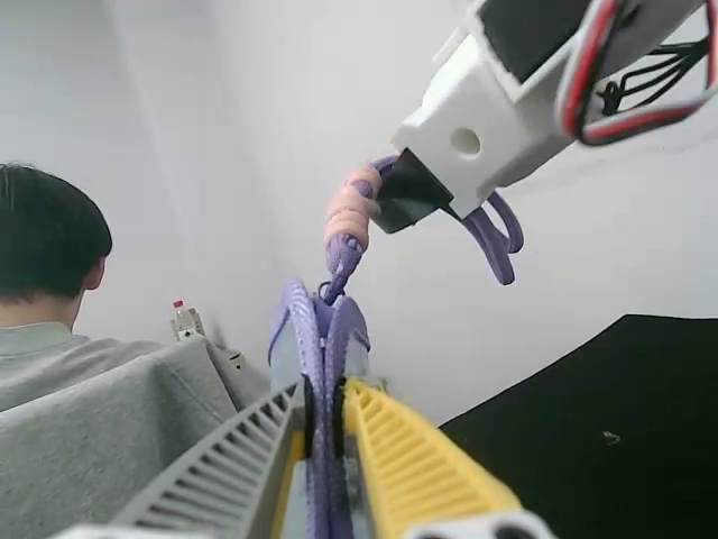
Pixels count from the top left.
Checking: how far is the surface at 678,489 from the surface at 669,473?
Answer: 18 millimeters
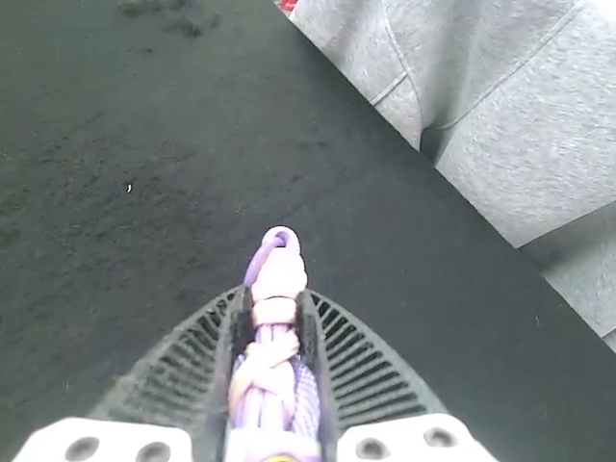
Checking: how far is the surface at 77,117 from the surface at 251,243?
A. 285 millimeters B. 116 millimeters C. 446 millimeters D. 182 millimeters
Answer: D
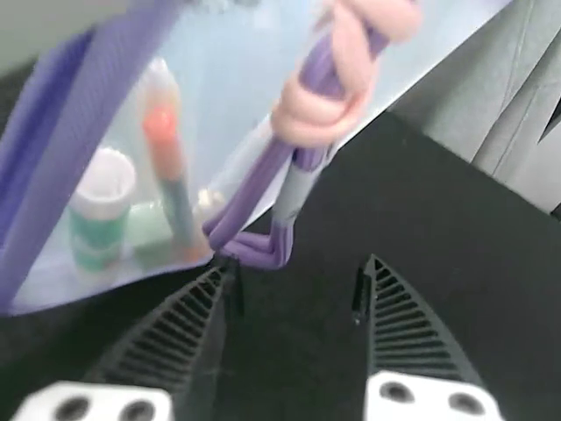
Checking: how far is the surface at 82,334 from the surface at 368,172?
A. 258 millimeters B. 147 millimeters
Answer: A
